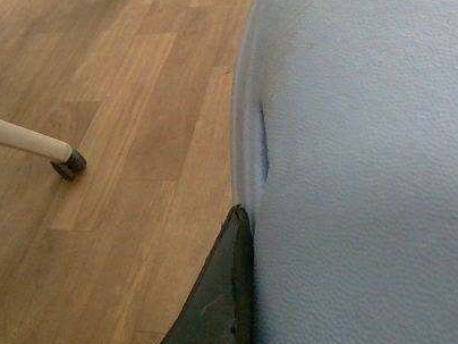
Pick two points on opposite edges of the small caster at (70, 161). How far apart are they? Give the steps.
Physical size ≈ 4.9 cm
Edges: (59, 173), (79, 153)
Apparent size = √((79 − 59)² + (173 − 153)²) = 28 px
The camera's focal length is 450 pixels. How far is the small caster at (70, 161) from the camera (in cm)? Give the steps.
Depth = focal length × physical size / apparent size = 450 × 4.9 / 28 = 78.8 cm
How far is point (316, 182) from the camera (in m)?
0.07
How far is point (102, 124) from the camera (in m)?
0.87
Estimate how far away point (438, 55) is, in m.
0.07
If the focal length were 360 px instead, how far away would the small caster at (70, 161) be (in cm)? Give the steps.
Depth = focal length × physical size / apparent size = 360 × 4.9 / 28 = 63.0 cm
